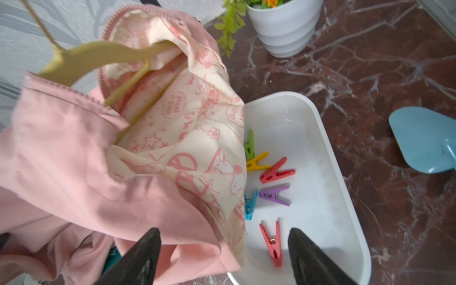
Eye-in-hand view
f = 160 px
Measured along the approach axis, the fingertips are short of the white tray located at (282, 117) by 21.6 cm.
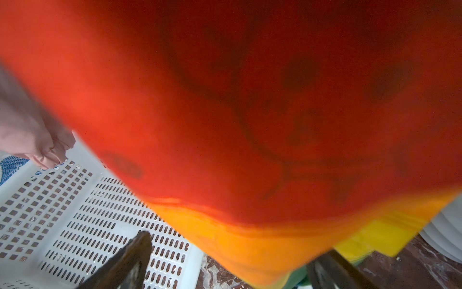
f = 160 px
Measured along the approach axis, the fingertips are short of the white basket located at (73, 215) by 17.2 cm.
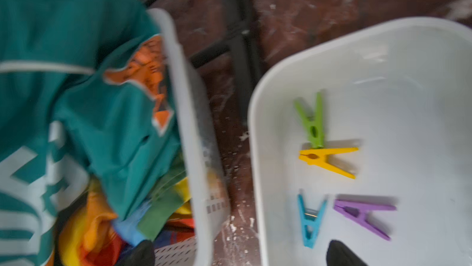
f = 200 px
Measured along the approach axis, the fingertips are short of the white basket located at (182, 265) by 5.1 cm.
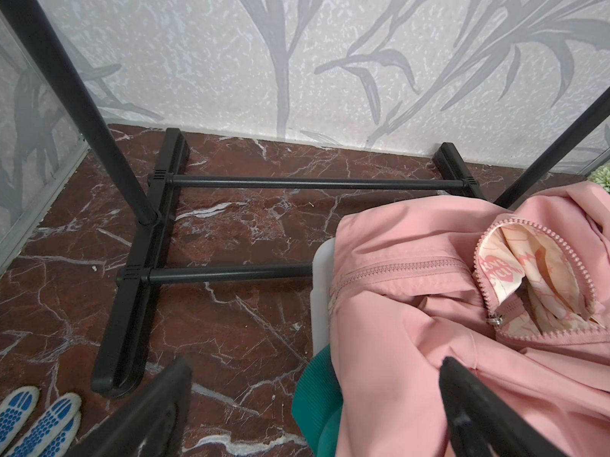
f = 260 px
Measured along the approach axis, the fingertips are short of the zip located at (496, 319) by 9.1 cm.
